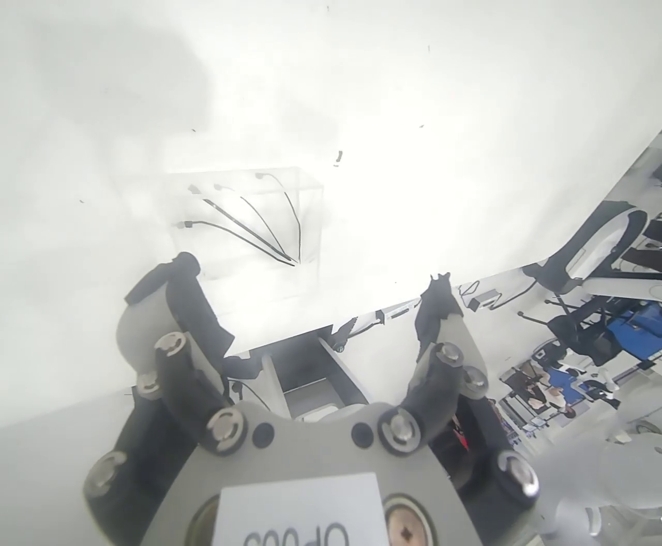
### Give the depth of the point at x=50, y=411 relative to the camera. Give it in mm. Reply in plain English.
The depth of the point at x=50, y=411 is 216 millimetres.

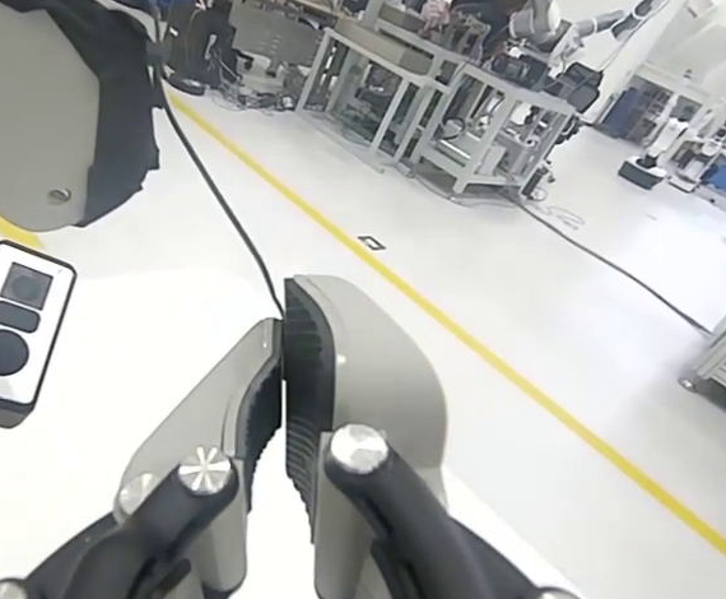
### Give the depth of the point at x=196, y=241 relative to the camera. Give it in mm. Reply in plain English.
The depth of the point at x=196, y=241 is 2219 millimetres.

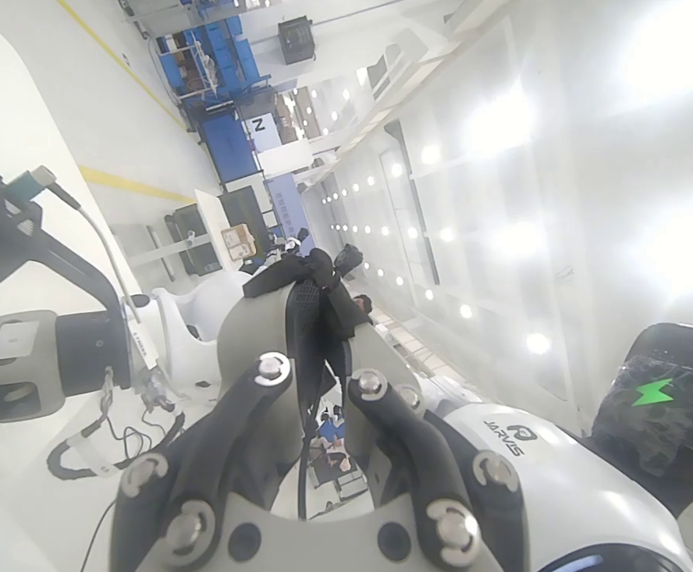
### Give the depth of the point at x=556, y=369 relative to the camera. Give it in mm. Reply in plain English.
The depth of the point at x=556, y=369 is 4842 millimetres.

